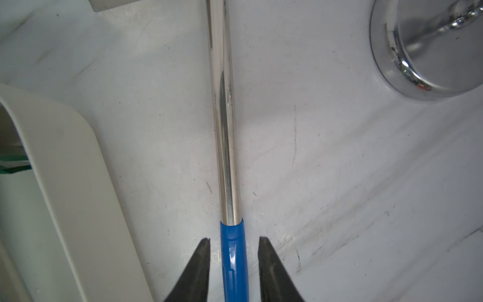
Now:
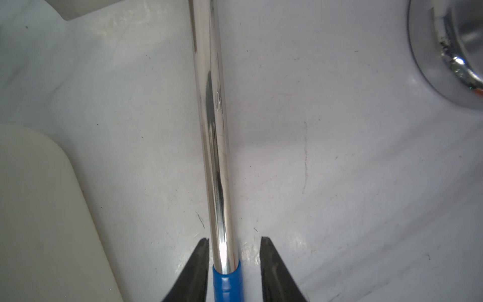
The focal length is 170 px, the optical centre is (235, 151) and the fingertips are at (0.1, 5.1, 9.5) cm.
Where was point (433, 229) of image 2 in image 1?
[391, 191]
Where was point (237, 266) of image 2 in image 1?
[241, 221]
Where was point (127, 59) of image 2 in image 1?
[149, 47]
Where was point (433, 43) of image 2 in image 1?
[387, 49]
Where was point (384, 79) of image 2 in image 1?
[353, 74]
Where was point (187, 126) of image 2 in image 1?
[199, 107]
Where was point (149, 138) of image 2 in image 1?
[166, 115]
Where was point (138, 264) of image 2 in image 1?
[152, 227]
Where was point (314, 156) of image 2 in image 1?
[302, 133]
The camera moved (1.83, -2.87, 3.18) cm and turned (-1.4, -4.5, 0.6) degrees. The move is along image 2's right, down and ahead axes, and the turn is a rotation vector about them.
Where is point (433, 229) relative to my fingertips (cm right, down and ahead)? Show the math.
In image 1: (391, 191)
Lens distortion: small
With the camera's turn undone = (391, 191) rotated by (1.4, 4.5, -0.6) degrees = (417, 188)
Shift in y = 188 - 229 = -41 px
Pixels from centre = 188 - 151 = 37 px
Depth = (focal length * move down - pixels from centre * move ahead) / shift = (170 * (-2.87) - 37 * 3.18) / (-41) = (-487.9 - 117.66) / (-41) = -605.56 / (-41) = 14.8 cm
Right of the camera ~ 17.3 cm
Down from the camera ~ 6.4 cm
From the fingertips = (right, down, depth) - fingertips = (17.3, 6.4, 14.8) - (0.1, 5.1, 9.5) = (17.2, 1.3, 5.3) cm
Between the fingers? no
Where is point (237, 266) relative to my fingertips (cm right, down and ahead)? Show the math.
In image 1: (241, 221)
Lens distortion: small
With the camera's turn undone = (241, 221) rotated by (1.4, 4.5, -0.6) degrees = (255, 216)
Shift in y = 216 - 266 = -50 px
Pixels from centre = 216 - 151 = 65 px
Depth = (focal length * move down - pixels from centre * move ahead) / shift = (170 * (-2.87) - 65 * 3.18) / (-50) = (-487.9 - 206.7) / (-50) = -694.6 / (-50) = 13.9 cm
Right of the camera ~ 0.2 cm
Down from the camera ~ 8.8 cm
From the fingertips = (right, down, depth) - fingertips = (0.2, 8.8, 13.9) - (0.1, 5.1, 9.5) = (0.1, 3.7, 4.4) cm
Between the fingers? no
